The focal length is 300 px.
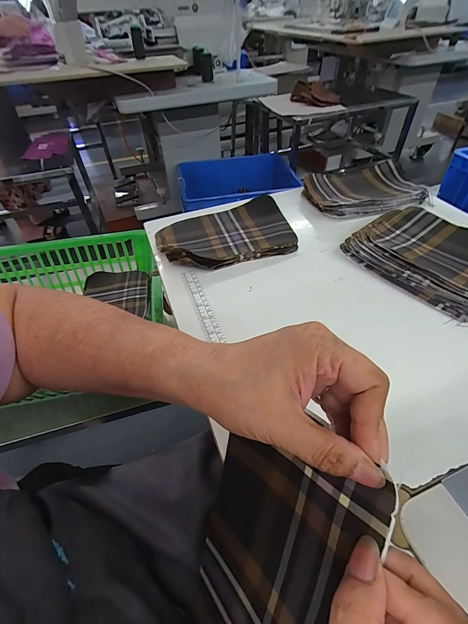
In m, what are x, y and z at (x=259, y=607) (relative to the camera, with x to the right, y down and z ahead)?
(0.017, 0.200, 0.202)

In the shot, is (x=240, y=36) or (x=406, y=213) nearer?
(x=406, y=213)

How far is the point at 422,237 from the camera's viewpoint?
454 mm

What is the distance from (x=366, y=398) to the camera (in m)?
0.159

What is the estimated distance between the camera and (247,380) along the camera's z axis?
0.163 meters

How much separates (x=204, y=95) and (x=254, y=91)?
30.5cm

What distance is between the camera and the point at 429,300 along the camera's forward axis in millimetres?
377

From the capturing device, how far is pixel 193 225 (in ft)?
1.699

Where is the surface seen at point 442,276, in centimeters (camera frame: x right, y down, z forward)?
(26.9, -4.5, 38.4)

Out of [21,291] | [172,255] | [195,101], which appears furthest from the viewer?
[195,101]

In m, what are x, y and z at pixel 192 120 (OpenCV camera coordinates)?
(-0.210, -0.974, 1.511)

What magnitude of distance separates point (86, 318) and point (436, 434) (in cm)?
32.2

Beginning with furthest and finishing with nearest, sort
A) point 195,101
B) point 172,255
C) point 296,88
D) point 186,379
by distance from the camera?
1. point 296,88
2. point 195,101
3. point 172,255
4. point 186,379

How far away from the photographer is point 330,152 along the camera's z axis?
2.321 m

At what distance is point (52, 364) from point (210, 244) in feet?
0.986

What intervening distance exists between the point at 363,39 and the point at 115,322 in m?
2.287

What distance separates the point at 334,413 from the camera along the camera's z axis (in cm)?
19.1

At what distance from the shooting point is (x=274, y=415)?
15.8 centimetres

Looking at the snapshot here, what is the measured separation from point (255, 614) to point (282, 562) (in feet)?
0.152

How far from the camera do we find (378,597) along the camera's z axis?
0.445 feet

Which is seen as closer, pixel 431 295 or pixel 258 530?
pixel 258 530

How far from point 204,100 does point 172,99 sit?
175 mm

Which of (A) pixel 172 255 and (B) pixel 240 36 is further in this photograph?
(B) pixel 240 36
